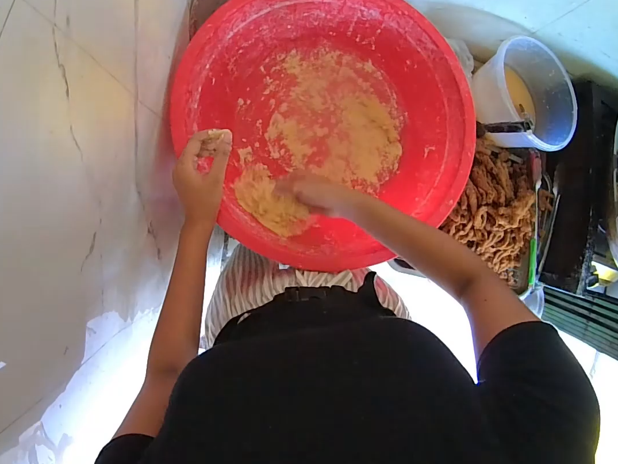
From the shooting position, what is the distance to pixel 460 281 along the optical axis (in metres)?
0.392

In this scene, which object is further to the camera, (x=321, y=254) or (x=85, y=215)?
(x=321, y=254)

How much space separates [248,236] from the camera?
0.473 metres

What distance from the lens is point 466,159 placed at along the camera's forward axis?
19.03 inches

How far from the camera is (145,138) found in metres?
0.408

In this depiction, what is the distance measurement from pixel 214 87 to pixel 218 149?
0.181 metres

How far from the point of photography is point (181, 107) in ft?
1.453

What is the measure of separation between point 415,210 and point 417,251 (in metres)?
0.124

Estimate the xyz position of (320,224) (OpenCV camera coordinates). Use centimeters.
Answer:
(2.0, -1.2, 59.2)

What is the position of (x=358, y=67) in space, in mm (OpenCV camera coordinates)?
(101, -303, 604)

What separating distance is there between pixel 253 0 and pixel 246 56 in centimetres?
12.3

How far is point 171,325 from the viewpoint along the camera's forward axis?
15.58 inches

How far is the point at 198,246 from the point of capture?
425 millimetres

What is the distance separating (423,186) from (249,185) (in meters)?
0.279

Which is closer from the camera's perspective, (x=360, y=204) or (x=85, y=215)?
(x=85, y=215)

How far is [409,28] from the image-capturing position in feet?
1.562

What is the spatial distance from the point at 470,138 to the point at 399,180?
167 millimetres

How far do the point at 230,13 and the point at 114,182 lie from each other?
0.295 m

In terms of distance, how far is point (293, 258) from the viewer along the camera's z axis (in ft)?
1.572

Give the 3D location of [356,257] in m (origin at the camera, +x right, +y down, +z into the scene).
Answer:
(0.067, 0.035, 0.495)
